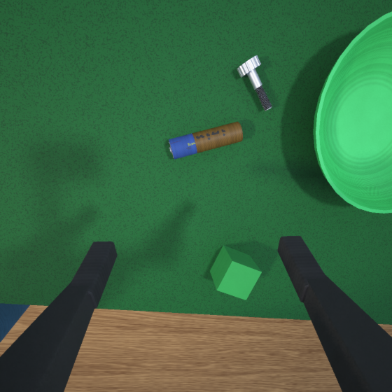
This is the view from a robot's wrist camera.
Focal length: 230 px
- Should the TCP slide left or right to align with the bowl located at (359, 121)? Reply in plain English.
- From the hand's current position, the bowl located at (359, 121) is to the right.
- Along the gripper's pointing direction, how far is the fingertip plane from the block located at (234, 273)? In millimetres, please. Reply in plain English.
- The remaining forward travel before the fingers are even with the block located at (234, 273) is 69 millimetres.
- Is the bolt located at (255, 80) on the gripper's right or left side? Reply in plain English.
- Relative to the end effector, the bolt located at (255, 80) falls on the right.
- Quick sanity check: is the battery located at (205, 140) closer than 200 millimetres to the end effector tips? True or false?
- True.
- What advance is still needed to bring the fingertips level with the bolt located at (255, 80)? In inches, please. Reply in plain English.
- The remaining forward travel before the fingers are even with the bolt located at (255, 80) is 5.5 inches.
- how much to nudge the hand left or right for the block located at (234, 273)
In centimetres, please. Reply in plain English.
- The side offset from the fingertips to the block located at (234, 273) works out to 3.8 centimetres right.
